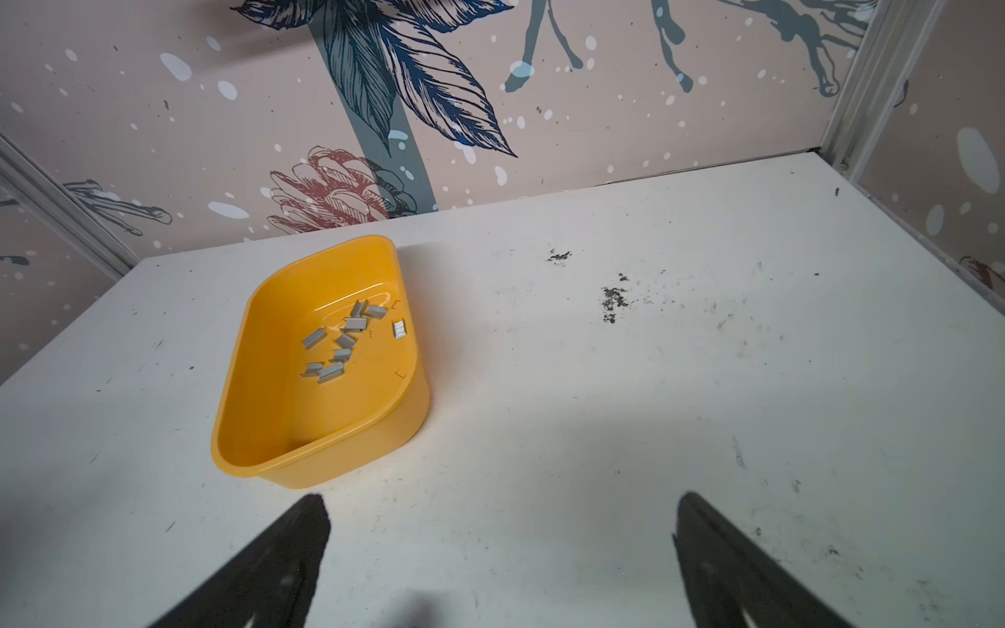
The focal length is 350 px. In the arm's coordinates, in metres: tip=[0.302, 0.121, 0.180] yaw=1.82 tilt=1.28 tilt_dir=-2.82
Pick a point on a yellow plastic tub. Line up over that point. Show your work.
Yellow plastic tub: at (298, 430)
Where the gripper would land: (563, 614)
Error right in the picture ≈ -0.227 m
Error up in the picture ≈ 0.132 m
Picture right, in the arm's axes = (cos(yaw), sin(yaw)) = (cos(1.82), sin(1.82)) = (-0.247, 0.969)
Picture up, in the arm's axes = (-sin(yaw), cos(yaw)) = (-0.969, -0.247)
Move = error right × picture right + error up × picture up = -0.227 × (-0.247, 0.969) + 0.132 × (-0.969, -0.247) = (-0.072, -0.253) m
Goal = tip + move = (0.302, 0.121) + (-0.072, -0.253) = (0.230, -0.132) m
Distance to move = √((-0.072)² + (-0.253)²) = 0.263 m
Lined up already (within 0.02 m)? 0.263 ≥ 0.02, so no
